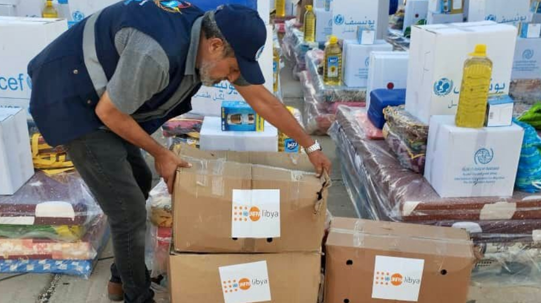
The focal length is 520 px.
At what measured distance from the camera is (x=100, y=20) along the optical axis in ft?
4.87

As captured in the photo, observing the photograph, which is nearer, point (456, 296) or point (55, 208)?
point (456, 296)

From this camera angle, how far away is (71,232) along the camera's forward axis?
210 centimetres

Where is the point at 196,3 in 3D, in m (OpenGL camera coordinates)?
(-0.37, 0.74, -2.60)

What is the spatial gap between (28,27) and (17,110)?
0.41 metres

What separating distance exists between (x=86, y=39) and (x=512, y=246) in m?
1.72

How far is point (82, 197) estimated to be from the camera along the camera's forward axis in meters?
2.13

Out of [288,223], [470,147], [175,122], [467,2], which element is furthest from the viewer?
[467,2]

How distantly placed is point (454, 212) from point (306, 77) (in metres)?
2.62

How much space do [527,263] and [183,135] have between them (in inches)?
61.4

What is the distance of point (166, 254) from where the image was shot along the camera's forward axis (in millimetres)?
2034

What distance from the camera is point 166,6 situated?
4.84 ft

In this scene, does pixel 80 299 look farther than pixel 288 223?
Yes

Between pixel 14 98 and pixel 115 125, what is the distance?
1.27m

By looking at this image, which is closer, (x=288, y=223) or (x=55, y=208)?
(x=288, y=223)

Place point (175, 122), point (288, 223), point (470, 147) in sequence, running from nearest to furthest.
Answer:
point (288, 223) < point (470, 147) < point (175, 122)

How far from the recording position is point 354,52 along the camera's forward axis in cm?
361

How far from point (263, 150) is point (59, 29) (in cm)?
114

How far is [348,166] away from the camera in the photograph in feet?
9.46

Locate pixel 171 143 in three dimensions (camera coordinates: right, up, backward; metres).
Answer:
(-0.45, 0.04, -2.36)

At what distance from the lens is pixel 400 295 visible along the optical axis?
175cm

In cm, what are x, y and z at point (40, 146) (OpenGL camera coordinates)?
(-103, 2, -233)

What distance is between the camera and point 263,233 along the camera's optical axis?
1.62 meters
